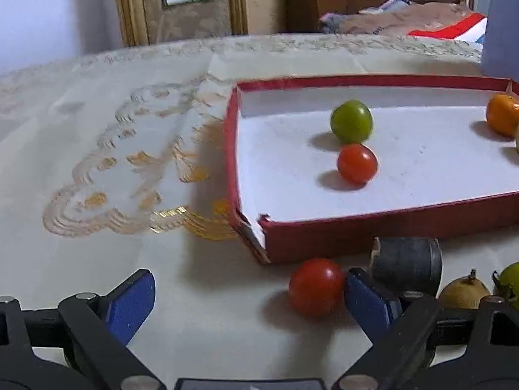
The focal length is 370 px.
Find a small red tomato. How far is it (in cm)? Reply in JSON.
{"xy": [356, 164], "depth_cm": 23.5}
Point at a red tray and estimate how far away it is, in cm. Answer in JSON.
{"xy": [412, 215], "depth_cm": 17.2}
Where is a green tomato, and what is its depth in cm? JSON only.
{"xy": [351, 120], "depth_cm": 27.4}
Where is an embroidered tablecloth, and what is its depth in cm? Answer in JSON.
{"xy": [31, 173], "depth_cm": 28.6}
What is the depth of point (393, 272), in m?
0.146
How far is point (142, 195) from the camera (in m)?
0.249
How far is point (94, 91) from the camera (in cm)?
44.7
